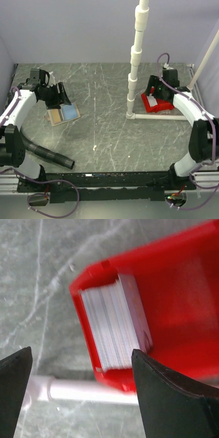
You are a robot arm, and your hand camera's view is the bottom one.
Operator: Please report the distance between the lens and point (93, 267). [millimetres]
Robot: approximately 176 millimetres
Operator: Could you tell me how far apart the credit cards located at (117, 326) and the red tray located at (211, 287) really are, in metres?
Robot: approximately 0.116 metres
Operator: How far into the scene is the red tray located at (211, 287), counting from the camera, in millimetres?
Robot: approximately 230 millimetres
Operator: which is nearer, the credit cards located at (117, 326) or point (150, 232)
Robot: the credit cards located at (117, 326)
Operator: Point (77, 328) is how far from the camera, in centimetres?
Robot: approximately 26.7 centimetres
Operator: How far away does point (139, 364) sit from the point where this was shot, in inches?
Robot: approximately 5.0 inches
